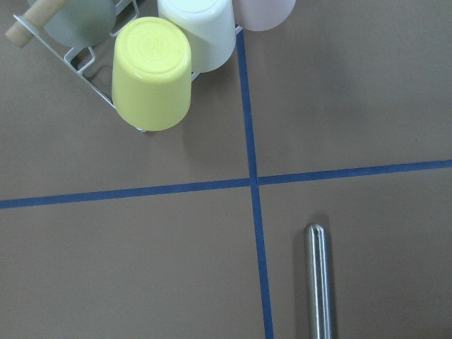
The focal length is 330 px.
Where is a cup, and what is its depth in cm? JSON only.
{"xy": [151, 85], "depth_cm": 24.9}
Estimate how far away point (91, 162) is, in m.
0.397
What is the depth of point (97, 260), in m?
0.388
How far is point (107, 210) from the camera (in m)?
0.393
